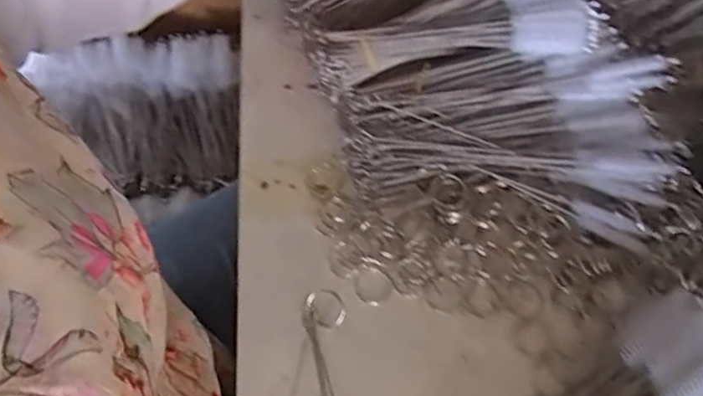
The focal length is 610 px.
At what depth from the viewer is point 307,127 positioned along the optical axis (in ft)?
1.54

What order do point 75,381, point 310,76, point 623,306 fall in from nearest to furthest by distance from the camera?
point 75,381 → point 623,306 → point 310,76

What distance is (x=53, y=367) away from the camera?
0.730ft

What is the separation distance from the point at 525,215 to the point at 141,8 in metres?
0.31

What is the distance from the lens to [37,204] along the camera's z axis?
0.25 meters

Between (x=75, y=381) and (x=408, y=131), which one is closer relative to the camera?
(x=75, y=381)

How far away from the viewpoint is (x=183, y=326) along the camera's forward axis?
14.55 inches

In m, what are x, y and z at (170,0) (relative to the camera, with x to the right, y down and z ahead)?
(-0.132, -0.145, 0.453)

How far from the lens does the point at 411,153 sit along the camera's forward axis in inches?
17.10

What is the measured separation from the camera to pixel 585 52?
431mm

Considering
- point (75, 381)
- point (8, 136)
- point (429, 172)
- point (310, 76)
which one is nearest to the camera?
point (75, 381)

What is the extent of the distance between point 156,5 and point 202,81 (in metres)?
0.39

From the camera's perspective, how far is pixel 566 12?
421 mm

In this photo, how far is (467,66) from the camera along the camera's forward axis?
1.495 feet

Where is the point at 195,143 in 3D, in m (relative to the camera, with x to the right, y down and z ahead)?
(-0.206, -0.073, 0.827)

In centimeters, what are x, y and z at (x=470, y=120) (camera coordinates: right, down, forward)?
(8.6, -5.6, 43.5)

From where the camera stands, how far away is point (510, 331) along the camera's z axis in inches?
15.16

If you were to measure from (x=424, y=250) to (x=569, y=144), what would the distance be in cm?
12.7

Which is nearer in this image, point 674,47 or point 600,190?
point 600,190

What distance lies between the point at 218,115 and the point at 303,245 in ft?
1.49

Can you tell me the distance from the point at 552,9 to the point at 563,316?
0.697 feet

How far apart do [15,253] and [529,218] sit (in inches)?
11.99
